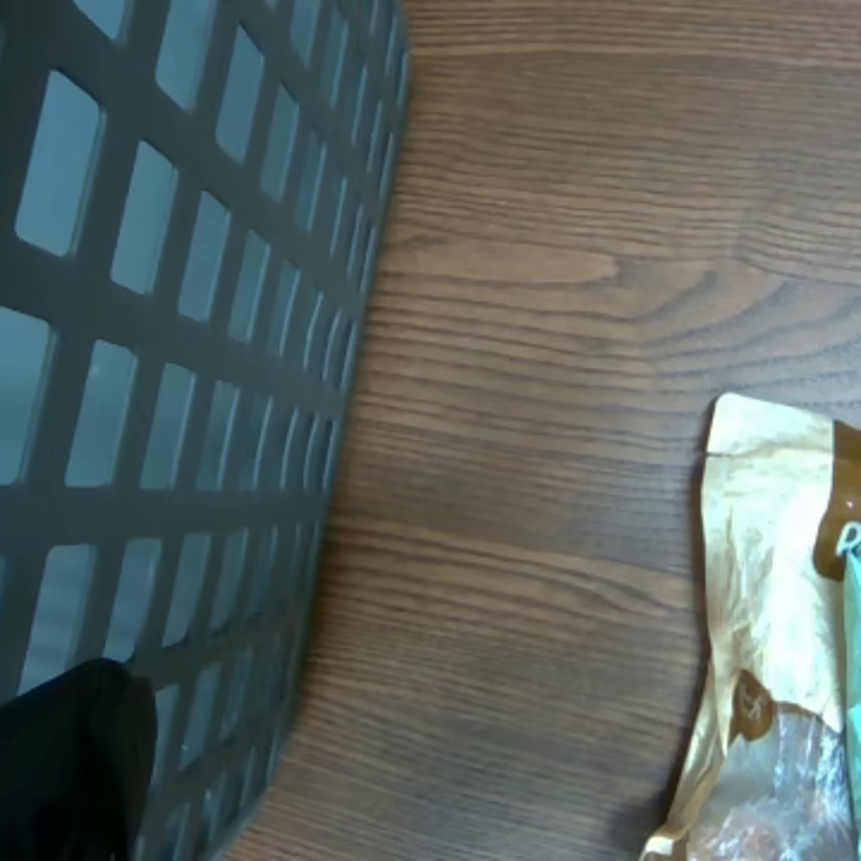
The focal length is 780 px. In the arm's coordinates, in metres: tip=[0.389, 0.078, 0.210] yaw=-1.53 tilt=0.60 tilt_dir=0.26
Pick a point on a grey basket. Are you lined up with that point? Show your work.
Grey basket: pixel (70, 180)
Going straight down, the gripper lands at: (585, 586)
Error right in the image ≈ -0.070 m
Error up in the image ≈ 0.075 m
Image right, in the arm's axes = (cos(yaw), sin(yaw)) = (cos(-1.53), sin(-1.53)) = (0.041, -0.999)
Image up, in the arm's axes = (-sin(yaw), cos(yaw)) = (0.999, 0.041)
Move = error right × image right + error up × image up = -0.070 × (0.041, -0.999) + 0.075 × (0.999, 0.041) = (0.072, 0.073) m
Target = tip + move = (0.389, 0.078) + (0.072, 0.073) = (0.461, 0.151) m
Length of the move = √(0.072² + 0.073²) = 0.103 m
Lined up (within 0.02 m)? 0.103 ≥ 0.02, so no
